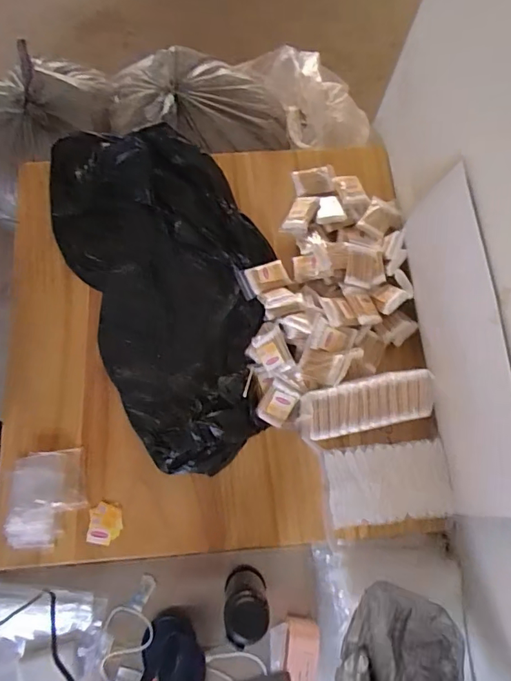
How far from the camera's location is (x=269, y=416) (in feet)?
2.817

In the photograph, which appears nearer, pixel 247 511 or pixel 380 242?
pixel 247 511

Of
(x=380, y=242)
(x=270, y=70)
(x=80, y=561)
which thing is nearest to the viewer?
(x=80, y=561)

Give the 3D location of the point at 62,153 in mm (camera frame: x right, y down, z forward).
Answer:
(-401, -389, 1020)

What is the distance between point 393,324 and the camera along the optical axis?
2.917 ft

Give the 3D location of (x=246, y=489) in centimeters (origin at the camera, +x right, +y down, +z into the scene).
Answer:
(-1.6, 25.9, 85.7)

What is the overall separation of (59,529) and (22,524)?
0.186 feet

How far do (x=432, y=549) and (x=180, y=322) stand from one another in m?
0.599

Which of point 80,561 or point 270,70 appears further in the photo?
point 270,70

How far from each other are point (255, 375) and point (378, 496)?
29.0 centimetres

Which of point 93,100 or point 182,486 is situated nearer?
point 182,486

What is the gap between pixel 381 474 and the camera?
2.561ft

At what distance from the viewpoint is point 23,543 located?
79.5 cm

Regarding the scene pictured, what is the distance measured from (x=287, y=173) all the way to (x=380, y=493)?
0.665 meters

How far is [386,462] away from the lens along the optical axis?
79.0 cm

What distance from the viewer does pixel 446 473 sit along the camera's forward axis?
30.36 inches

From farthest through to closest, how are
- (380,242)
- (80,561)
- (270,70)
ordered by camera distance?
(270,70) > (380,242) > (80,561)

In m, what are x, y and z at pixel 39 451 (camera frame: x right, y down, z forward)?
(-0.377, 0.193, 0.859)

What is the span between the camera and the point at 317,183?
3.312 ft

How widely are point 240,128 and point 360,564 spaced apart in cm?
99.3

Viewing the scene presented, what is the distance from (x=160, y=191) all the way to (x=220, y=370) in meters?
0.384

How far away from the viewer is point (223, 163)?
3.536ft

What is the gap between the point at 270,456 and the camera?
87.3 cm
